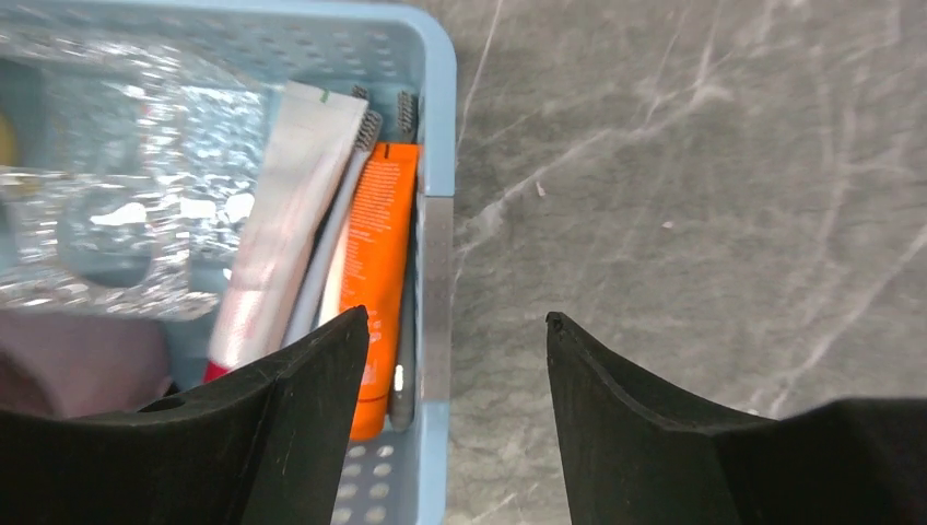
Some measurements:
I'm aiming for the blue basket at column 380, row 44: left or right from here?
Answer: left
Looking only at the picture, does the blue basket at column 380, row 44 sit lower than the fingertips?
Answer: no
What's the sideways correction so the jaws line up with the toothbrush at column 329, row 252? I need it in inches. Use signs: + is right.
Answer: -2.6
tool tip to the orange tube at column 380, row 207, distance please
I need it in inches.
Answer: 3.8
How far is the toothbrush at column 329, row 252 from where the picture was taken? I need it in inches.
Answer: 9.5
